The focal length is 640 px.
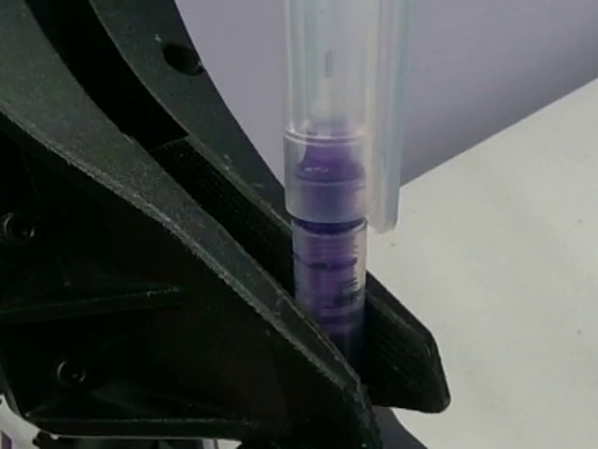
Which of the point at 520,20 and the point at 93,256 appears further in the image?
the point at 520,20

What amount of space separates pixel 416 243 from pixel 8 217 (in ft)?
1.819

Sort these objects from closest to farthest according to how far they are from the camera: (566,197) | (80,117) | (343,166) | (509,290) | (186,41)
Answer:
(343,166), (80,117), (186,41), (509,290), (566,197)

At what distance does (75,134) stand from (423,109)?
65.9 centimetres

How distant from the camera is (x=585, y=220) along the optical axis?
1.859 ft

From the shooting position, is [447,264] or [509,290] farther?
[447,264]

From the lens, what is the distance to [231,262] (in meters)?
0.094

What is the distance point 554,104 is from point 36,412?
69.2 cm

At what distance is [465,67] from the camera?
2.335 feet

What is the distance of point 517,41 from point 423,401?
2.287 ft

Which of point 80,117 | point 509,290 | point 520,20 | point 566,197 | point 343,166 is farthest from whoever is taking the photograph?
point 520,20

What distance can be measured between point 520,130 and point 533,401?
0.339 metres

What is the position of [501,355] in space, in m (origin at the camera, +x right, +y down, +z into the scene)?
(0.165, 0.107, 0.506)

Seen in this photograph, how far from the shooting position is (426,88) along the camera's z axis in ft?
2.347

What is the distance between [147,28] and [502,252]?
50.8cm

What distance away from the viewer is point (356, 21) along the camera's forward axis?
74 mm

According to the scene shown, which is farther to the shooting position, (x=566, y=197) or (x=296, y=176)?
(x=566, y=197)

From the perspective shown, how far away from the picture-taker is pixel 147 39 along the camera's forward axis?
0.425 ft

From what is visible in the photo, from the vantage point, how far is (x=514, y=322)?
0.524 m

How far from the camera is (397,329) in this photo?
9.3 cm

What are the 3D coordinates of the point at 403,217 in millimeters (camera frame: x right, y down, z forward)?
(112, -7, 684)

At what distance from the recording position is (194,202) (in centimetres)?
10.0

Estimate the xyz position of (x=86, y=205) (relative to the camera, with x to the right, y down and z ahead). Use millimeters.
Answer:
(-34, -3, 107)
